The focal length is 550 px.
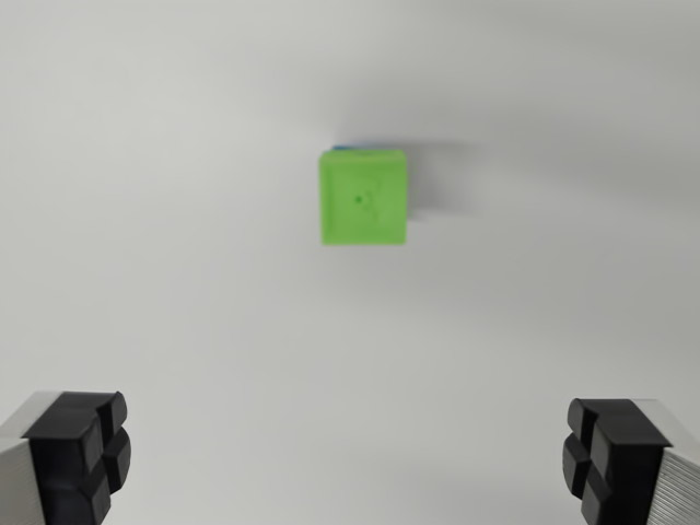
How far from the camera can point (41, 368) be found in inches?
19.63

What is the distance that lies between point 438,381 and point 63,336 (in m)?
0.332

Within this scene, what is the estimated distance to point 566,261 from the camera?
1.510 feet

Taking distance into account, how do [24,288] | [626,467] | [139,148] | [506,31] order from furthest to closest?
[24,288] > [139,148] > [506,31] > [626,467]

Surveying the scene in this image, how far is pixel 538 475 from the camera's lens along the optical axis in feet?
1.706

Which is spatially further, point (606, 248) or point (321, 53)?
point (606, 248)

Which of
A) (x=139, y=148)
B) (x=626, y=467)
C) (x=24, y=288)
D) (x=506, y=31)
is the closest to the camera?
(x=626, y=467)

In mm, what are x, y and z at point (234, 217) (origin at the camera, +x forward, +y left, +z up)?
(456, 102, 39)

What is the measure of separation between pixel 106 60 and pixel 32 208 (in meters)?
0.137

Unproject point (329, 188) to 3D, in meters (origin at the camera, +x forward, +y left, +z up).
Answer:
(0.343, 0.018, 0.047)

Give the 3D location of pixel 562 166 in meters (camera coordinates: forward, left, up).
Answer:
(0.438, -0.161, 0.077)

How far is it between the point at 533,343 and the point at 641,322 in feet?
0.301

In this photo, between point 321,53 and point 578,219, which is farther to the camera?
point 578,219

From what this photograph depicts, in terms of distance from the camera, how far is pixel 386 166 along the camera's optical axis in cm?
34.1

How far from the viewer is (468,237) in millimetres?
456

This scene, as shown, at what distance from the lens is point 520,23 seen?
0.410 metres

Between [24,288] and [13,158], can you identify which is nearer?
[13,158]

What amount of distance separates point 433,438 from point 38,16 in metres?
0.472

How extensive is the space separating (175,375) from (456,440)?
262 mm

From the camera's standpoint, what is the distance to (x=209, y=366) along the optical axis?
495mm

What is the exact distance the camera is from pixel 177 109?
0.432 m

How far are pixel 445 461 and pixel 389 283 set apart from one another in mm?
182

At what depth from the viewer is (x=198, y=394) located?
50.3 cm
